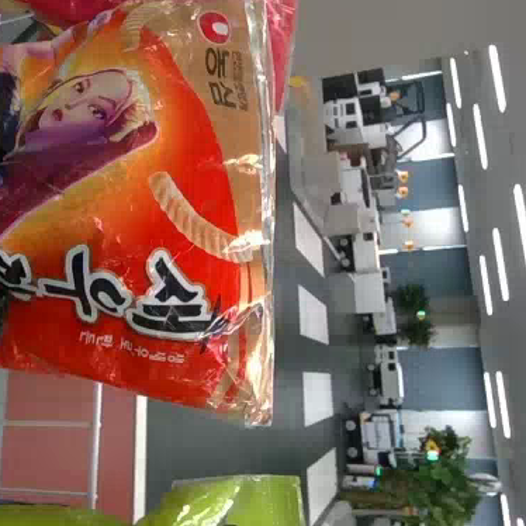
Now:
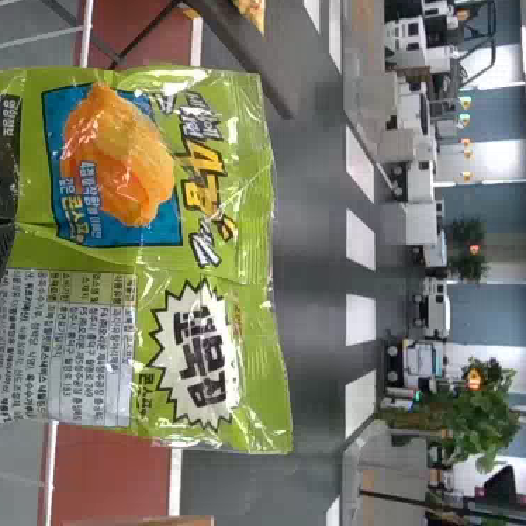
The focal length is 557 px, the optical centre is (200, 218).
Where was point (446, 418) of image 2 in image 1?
[408, 494]
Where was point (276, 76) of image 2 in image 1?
hidden
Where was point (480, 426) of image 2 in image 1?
[442, 501]
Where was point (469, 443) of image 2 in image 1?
[433, 520]
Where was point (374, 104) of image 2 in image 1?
[319, 182]
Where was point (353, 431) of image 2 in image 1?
[318, 516]
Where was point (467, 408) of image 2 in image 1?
[428, 481]
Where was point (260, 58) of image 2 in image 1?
hidden
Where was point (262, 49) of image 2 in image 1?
hidden
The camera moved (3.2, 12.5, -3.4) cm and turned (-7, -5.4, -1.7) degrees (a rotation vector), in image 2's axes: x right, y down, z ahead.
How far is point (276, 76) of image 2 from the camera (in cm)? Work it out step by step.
In image 1: hidden, so can't triangulate
Depth ≈ 139.0 cm
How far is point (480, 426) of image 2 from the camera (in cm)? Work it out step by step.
In image 1: (442, 501)
Lens distortion: small
Without the rotation = (442, 501) rotated by (7, 5.4, 1.7) degrees = (484, 438)
Disparity in y = 438 − 426 = 12 px
Pixels from centre = 438 − 218 = 220 px
Depth = (focal length × move down − pixels from centre × move ahead) ÷ disparity = (557 × 12.5 − 220 × (-3.4)) ÷ 12 = (6962.5 − (-748)) ÷ 12 = 7710.5 ÷ 12 = 642.5 cm
